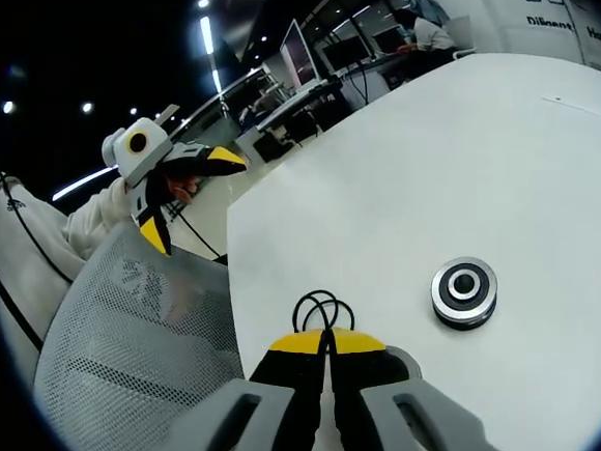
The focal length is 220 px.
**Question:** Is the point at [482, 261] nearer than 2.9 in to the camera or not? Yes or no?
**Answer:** no

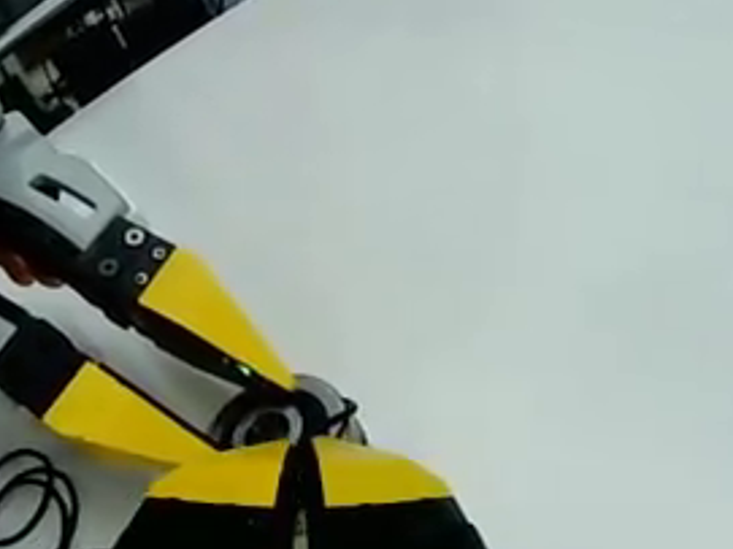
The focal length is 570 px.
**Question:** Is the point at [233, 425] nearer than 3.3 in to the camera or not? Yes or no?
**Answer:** no

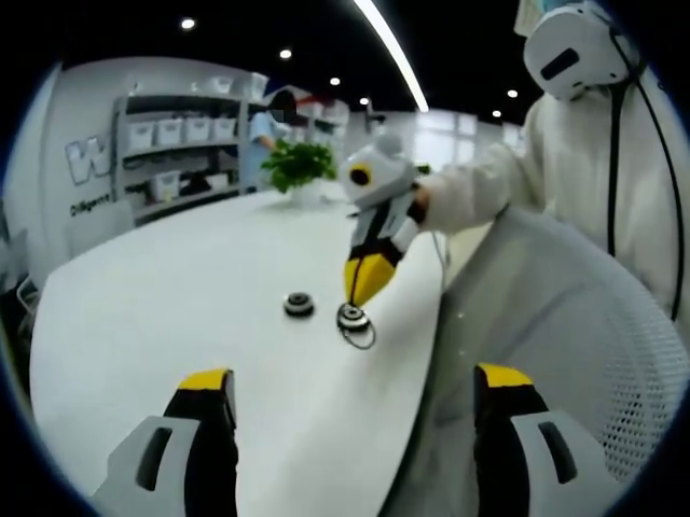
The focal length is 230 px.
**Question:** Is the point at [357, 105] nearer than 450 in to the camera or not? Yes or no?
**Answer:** yes

